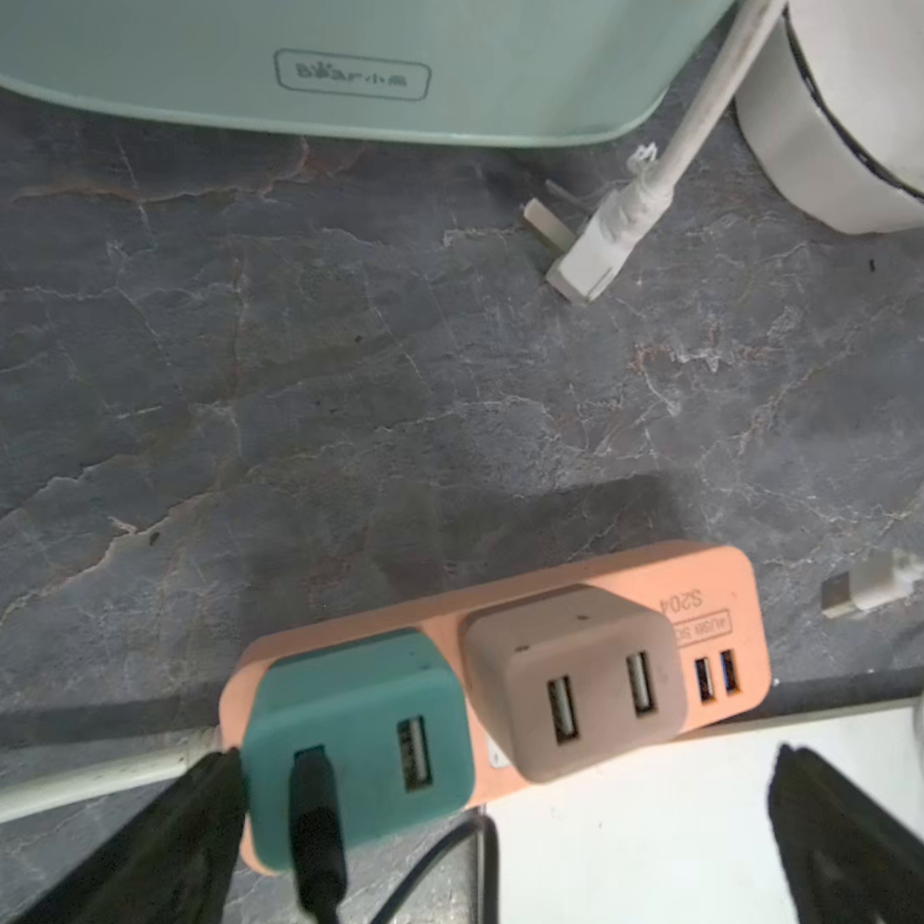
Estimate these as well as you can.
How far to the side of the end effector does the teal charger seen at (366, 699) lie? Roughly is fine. Approximately 25 millimetres to the left.
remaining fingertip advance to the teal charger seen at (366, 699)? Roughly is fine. 12 millimetres in the pointing direction.
